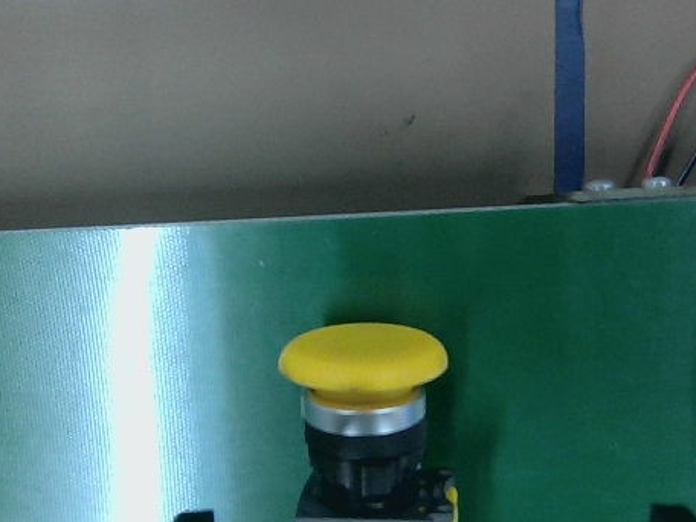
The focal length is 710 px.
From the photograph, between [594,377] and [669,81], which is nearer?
[594,377]

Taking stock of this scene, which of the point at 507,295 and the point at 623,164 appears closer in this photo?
the point at 507,295

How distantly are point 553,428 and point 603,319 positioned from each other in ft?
0.102

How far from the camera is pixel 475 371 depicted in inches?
7.26

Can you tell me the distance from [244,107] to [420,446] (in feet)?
0.465

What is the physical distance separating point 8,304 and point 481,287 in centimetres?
12.9

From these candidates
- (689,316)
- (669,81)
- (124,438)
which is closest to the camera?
(689,316)

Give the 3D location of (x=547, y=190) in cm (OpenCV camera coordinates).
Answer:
(6.9, -2.5, 24.6)

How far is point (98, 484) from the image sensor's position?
0.653 feet

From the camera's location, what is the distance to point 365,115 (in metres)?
0.251

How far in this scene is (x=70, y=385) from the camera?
0.650 ft

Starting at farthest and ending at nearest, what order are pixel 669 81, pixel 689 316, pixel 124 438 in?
pixel 669 81 → pixel 124 438 → pixel 689 316

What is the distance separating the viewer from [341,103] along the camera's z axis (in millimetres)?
252

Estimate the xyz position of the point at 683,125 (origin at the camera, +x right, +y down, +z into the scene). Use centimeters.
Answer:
(11.4, -4.6, 23.9)

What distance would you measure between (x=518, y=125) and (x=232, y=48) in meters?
0.104

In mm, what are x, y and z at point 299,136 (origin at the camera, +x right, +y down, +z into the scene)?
(-17, -44, 254)

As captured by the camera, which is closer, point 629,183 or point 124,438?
point 124,438

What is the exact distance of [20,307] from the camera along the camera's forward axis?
198mm

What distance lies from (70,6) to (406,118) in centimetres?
12.8

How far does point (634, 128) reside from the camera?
24.1cm

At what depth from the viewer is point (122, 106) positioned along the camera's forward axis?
0.261 m

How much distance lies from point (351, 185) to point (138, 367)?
0.099 meters

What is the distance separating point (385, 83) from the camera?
0.249m
